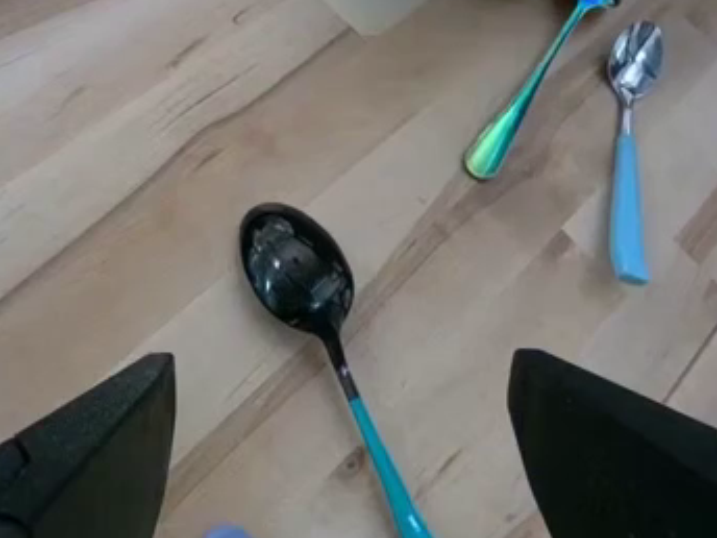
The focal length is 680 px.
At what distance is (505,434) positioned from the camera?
29.4 cm

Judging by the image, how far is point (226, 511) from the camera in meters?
0.250

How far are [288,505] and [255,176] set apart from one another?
0.457 ft

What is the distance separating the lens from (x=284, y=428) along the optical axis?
0.874 feet

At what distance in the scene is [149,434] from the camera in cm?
8.8

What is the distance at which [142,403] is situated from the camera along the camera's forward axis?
8.5 centimetres

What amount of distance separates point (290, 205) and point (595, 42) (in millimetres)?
205

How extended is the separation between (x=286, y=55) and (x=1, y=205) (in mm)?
149

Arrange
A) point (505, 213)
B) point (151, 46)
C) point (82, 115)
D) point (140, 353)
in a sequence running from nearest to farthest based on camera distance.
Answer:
point (140, 353) → point (82, 115) → point (151, 46) → point (505, 213)

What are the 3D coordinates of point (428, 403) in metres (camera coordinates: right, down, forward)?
(0.028, 0.056, 0.288)

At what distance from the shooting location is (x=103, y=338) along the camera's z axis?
25.6cm

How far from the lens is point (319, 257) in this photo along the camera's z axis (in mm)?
280

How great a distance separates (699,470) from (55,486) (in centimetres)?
6.3

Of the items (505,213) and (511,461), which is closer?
(511,461)

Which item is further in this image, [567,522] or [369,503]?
[369,503]

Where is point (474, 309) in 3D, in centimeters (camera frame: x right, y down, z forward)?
(5.0, 1.8, 30.9)

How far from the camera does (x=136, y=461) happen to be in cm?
8.4

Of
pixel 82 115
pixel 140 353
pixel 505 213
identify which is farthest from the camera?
pixel 505 213

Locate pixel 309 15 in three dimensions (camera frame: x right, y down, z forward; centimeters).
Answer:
(-2.5, -12.7, 33.5)

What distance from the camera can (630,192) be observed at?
34.5 cm

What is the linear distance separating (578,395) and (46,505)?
6.5 cm

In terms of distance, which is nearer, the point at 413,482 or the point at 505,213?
the point at 413,482
